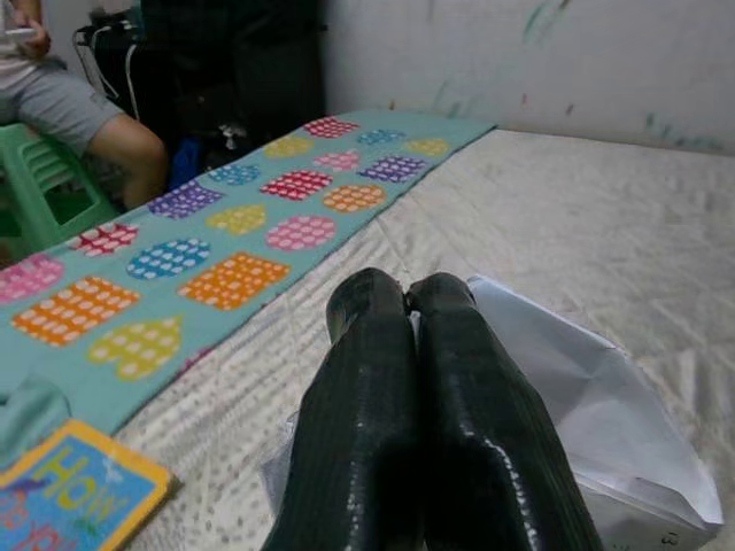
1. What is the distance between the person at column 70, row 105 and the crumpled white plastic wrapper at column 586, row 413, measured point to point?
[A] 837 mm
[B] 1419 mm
[B] 1419 mm
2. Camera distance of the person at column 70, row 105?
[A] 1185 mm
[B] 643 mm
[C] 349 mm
[A] 1185 mm
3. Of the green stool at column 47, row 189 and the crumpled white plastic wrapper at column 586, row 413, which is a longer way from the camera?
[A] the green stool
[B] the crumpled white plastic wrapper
[A] the green stool
